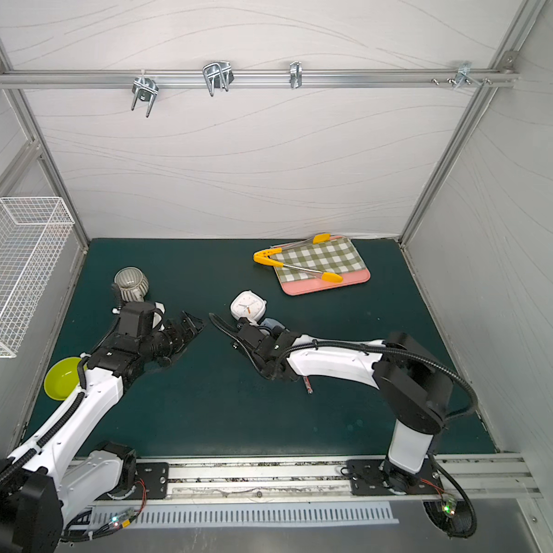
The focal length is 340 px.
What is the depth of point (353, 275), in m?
1.132
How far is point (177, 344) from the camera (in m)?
0.721
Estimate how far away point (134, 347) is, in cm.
63.2
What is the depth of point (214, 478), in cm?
76.4
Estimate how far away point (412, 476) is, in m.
0.636
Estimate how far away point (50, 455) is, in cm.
42.8
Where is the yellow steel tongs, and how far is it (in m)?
(263, 256), 1.157 m
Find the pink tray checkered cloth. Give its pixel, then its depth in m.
(307, 267), 1.158 m
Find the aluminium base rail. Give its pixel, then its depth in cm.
(505, 476), 77.4 cm
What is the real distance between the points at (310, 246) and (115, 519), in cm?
94.6
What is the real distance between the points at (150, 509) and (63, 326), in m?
0.564
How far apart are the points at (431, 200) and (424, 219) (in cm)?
7.8
